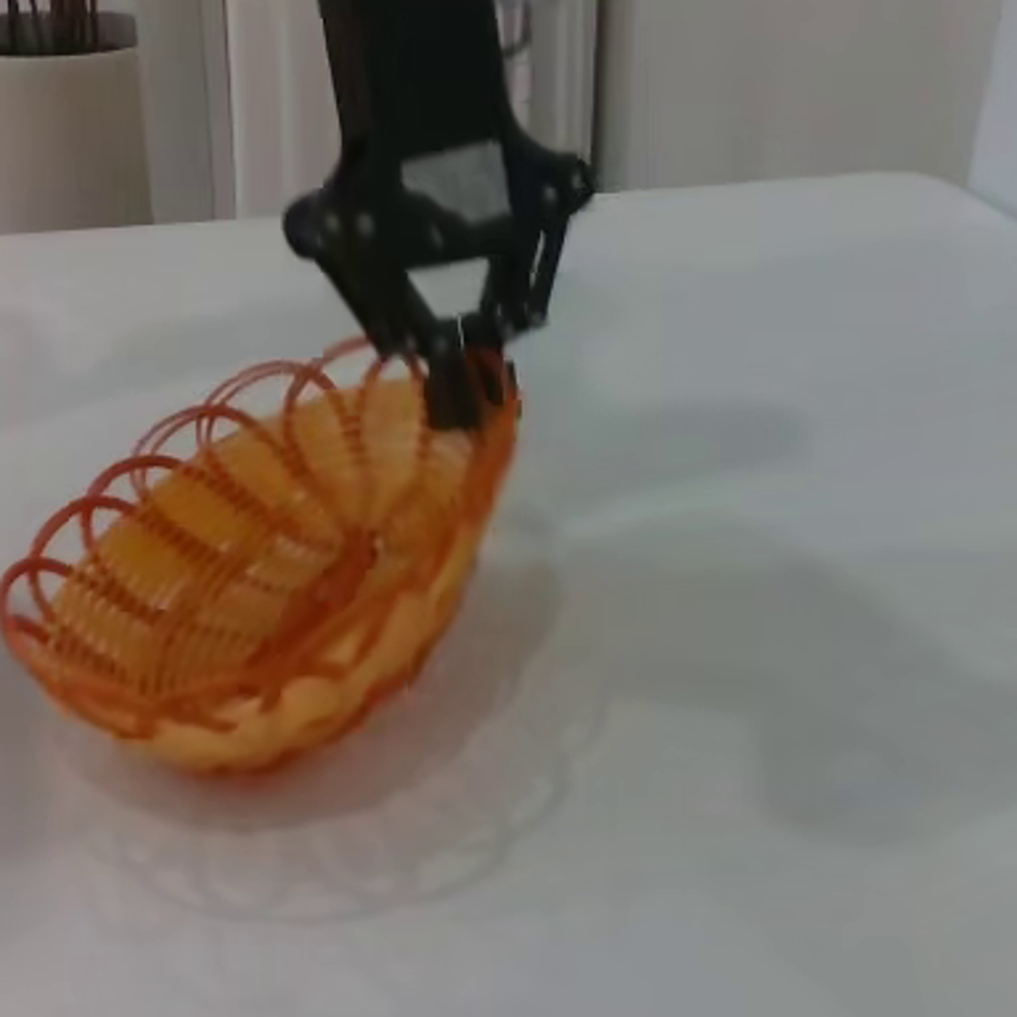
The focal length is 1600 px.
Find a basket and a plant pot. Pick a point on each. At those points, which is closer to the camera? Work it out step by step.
Basket: at (268, 568), depth: about 46.6 cm
Plant pot: at (11, 184), depth: about 212.8 cm
Comparison: 46.6 < 212.8
Closer: basket
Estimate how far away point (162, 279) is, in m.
0.723
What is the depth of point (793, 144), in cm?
113.4
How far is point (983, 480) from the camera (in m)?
0.540
